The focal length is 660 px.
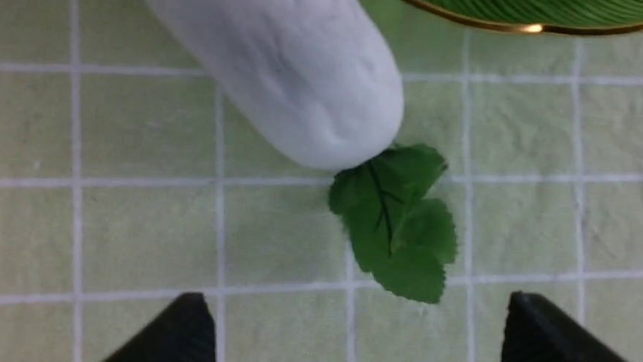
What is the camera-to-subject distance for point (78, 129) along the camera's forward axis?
23.5 centimetres

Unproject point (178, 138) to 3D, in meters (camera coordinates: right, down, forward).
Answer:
(-0.051, -0.015, 0.241)

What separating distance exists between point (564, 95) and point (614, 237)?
0.205 feet

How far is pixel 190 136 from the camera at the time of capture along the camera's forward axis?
0.792 feet

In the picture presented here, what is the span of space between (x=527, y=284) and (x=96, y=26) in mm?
189

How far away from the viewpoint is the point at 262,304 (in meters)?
0.25

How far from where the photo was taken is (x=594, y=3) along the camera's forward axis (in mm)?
250

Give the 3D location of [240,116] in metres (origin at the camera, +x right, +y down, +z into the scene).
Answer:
(-0.030, -0.024, 0.245)

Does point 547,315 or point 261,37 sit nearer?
point 547,315

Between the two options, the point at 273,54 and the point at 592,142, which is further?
the point at 592,142

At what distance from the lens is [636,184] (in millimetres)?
273

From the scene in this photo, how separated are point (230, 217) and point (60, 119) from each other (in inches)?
2.64

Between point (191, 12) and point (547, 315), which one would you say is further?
point (191, 12)

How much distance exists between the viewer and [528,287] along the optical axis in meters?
0.26

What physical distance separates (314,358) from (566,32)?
0.15m

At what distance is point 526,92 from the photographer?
264mm

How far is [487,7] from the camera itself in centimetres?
24.4

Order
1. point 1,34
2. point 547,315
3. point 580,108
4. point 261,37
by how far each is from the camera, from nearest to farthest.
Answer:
point 547,315
point 261,37
point 1,34
point 580,108

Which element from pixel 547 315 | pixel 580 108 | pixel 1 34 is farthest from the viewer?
pixel 580 108

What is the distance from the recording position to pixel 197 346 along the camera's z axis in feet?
0.34

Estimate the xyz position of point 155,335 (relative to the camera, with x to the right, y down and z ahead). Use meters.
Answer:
(-0.024, 0.023, 0.099)

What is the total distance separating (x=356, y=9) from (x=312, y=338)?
4.74 inches
